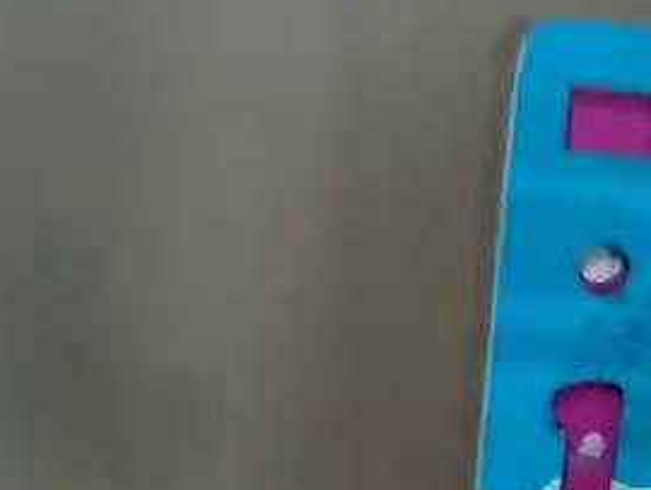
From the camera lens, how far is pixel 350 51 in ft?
0.71

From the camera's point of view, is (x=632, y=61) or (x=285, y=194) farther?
(x=285, y=194)

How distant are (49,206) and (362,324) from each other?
3.02 inches

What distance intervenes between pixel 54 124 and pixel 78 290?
0.125ft

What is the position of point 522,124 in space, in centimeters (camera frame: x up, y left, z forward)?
(2.6, -4.3, 20.7)

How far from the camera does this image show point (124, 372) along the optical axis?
0.771 ft

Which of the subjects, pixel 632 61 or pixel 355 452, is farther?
pixel 355 452

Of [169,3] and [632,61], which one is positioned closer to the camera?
[632,61]

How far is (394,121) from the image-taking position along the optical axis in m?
0.22

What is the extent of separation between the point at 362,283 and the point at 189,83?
5.9 cm

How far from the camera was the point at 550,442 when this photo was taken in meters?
0.21

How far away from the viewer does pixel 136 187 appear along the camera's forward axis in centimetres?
22.9

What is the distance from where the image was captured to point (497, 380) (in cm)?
21.4

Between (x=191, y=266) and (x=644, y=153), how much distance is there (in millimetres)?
108

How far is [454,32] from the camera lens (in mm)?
213

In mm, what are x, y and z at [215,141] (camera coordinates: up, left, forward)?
(23, 24, 225)

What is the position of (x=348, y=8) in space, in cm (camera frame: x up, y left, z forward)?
(5.1, -0.6, 21.7)

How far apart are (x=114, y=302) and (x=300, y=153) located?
0.06m

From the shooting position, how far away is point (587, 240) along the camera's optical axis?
0.678ft

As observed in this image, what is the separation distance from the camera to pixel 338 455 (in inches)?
8.99

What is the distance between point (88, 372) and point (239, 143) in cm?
6.7
